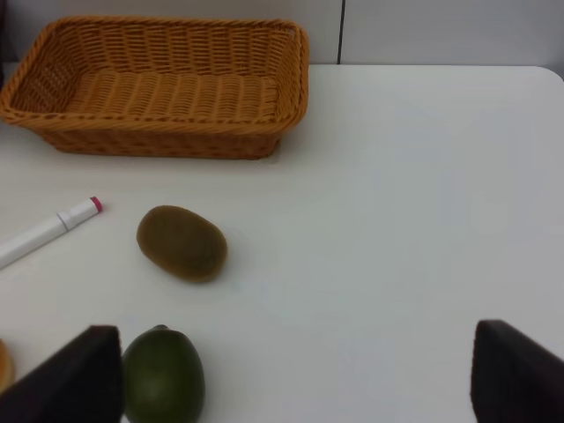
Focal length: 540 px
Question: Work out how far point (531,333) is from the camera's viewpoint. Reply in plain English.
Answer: Around 16.7 inches.

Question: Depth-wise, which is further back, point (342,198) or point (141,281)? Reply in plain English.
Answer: Point (342,198) is the farther one.

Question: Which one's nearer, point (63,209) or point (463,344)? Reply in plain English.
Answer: Point (463,344), it seems.

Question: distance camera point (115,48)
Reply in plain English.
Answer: The depth is 24.7 inches.

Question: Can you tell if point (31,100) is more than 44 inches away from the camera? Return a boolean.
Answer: False

